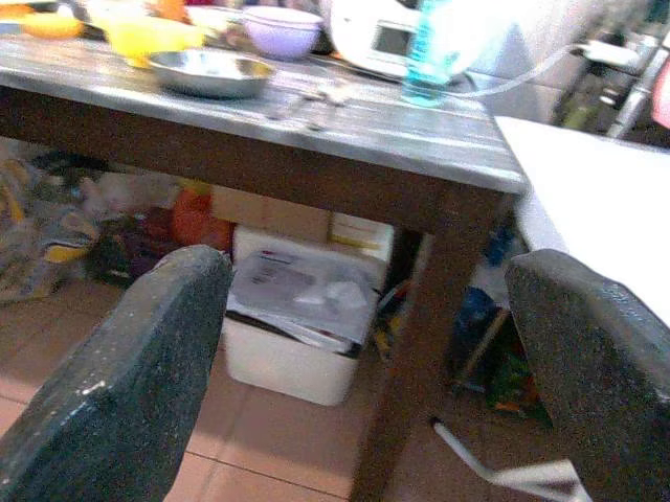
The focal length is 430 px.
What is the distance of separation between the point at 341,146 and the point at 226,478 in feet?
2.403

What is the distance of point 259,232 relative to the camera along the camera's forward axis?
1.050 m

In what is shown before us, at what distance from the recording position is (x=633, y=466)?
62mm

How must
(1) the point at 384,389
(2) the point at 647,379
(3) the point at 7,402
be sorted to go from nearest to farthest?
(2) the point at 647,379 → (1) the point at 384,389 → (3) the point at 7,402

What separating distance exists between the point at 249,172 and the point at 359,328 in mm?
479

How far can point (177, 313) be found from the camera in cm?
7.0

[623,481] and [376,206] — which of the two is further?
[376,206]

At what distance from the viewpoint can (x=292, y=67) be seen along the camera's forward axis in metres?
0.772

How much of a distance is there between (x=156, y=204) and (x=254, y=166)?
0.820 metres

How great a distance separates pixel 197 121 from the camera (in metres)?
0.463

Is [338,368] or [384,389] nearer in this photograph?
[384,389]

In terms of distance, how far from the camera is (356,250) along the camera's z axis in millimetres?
1063

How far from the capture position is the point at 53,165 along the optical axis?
3.471 ft

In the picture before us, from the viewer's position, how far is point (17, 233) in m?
1.048

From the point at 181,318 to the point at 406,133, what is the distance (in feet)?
1.517

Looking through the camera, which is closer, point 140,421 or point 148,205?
point 140,421

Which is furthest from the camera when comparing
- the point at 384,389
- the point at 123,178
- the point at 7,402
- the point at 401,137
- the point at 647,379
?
the point at 123,178

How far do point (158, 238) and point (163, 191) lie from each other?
13.9 cm

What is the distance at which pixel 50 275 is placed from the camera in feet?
3.759

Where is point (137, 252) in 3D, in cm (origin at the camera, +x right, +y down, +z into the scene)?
(-55.9, 2.0, 118.7)

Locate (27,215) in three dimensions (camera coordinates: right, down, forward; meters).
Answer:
(-0.770, -0.073, 1.050)

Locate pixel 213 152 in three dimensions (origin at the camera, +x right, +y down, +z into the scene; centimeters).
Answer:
(-14.4, -10.8, 49.2)
